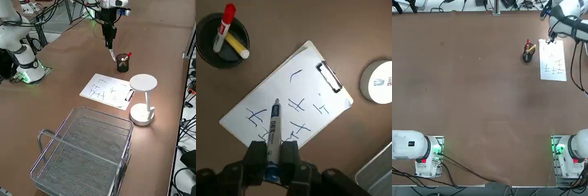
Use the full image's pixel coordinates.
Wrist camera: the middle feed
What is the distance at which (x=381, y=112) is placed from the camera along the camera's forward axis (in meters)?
0.50

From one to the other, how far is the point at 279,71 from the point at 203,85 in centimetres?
18.4

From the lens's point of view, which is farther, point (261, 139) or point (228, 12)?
point (261, 139)

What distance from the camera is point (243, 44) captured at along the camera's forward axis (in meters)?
0.28

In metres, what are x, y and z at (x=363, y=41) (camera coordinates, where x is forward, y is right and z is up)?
(0.423, 0.182, 0.148)

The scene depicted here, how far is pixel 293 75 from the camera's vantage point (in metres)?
0.40

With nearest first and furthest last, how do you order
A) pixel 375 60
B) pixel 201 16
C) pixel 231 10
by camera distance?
1. pixel 231 10
2. pixel 201 16
3. pixel 375 60

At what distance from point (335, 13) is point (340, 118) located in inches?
11.04

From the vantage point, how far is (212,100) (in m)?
0.37

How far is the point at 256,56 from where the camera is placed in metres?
0.37

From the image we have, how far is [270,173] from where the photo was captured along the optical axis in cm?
11.5

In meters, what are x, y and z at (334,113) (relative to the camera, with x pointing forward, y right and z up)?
(0.460, 0.114, -0.044)

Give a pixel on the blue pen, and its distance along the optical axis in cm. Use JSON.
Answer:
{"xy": [273, 126], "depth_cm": 16.4}

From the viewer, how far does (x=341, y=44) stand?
1.349 ft

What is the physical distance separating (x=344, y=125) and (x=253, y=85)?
0.29 meters

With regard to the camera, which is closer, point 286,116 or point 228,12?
point 228,12

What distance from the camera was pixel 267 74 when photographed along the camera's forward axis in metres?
0.39

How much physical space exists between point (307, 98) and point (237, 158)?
0.26 m
